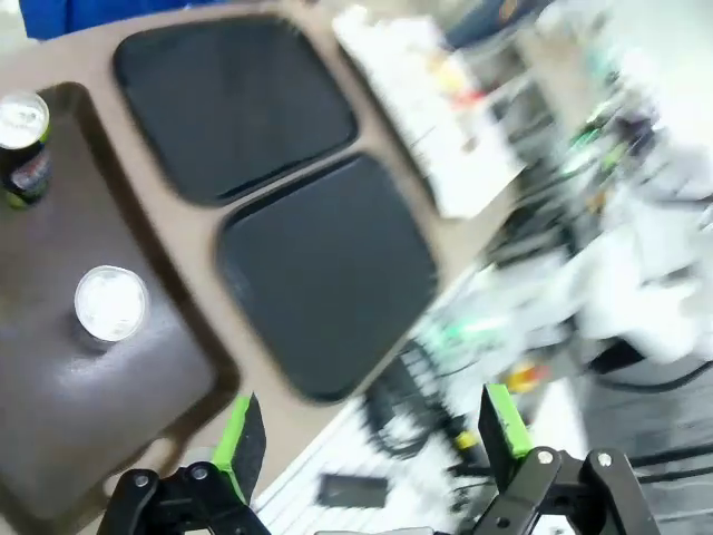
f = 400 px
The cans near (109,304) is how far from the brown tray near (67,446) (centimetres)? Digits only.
16.7
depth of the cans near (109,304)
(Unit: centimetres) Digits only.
23.8
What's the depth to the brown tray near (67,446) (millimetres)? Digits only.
273
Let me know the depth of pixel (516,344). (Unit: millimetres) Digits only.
969
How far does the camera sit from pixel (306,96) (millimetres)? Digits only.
580
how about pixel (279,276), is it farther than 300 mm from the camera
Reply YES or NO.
YES
